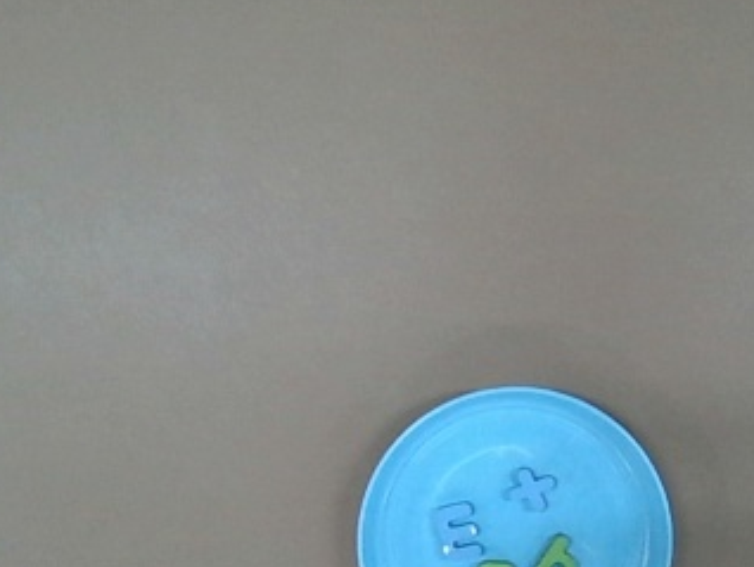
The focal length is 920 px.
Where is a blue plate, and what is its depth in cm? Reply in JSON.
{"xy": [515, 513], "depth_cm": 60.1}
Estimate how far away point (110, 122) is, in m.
0.58
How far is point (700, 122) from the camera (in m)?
0.59
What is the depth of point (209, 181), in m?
0.59
